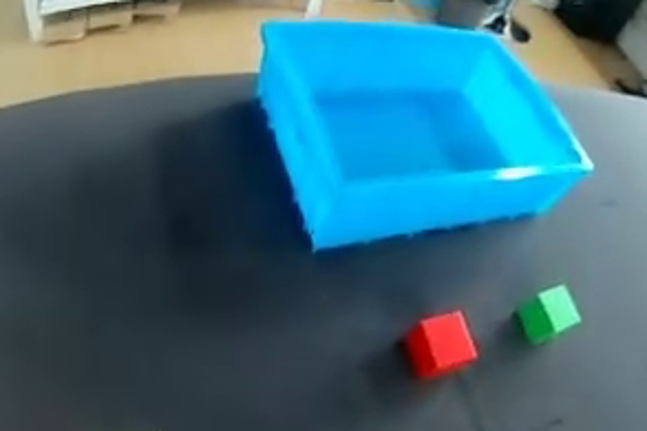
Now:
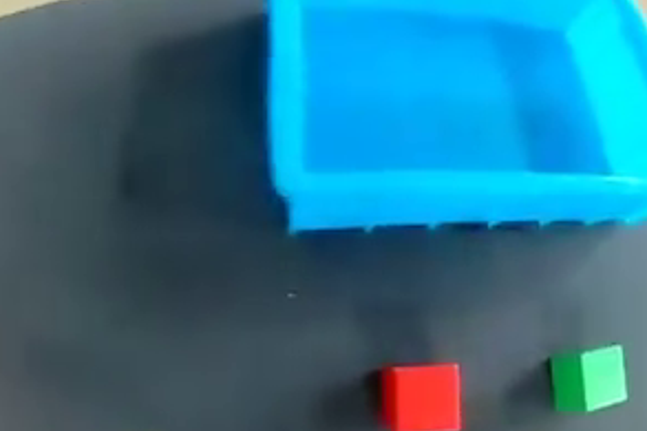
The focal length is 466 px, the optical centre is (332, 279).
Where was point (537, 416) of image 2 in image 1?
[521, 352]
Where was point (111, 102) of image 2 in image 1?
[136, 171]
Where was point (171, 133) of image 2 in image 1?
[196, 190]
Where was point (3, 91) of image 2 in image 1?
[24, 166]
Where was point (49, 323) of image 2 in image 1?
[117, 351]
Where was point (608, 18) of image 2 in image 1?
[494, 72]
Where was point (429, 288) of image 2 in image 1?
[418, 275]
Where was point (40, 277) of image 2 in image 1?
[101, 313]
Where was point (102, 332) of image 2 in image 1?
[172, 349]
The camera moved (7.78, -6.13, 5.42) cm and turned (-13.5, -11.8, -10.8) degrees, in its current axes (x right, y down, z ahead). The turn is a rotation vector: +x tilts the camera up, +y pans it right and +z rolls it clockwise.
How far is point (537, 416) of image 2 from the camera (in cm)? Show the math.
In image 1: (521, 352)
Lens distortion: too large to triangulate
Depth by eye: about 22.5 cm
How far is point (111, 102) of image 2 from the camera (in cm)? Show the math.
In image 1: (136, 171)
Lens distortion: too large to triangulate
Depth by eye: about 24.0 cm
